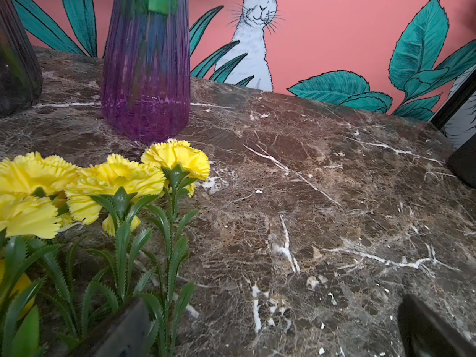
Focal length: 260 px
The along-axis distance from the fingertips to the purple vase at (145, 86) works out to 23 cm.
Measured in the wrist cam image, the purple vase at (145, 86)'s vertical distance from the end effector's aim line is 3 cm up.
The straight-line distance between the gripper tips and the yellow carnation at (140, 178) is 18 cm.
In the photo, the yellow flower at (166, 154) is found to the left of the gripper.
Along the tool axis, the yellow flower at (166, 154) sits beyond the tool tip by 17 cm.
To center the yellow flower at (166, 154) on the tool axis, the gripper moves 10 cm left and 2 cm down.
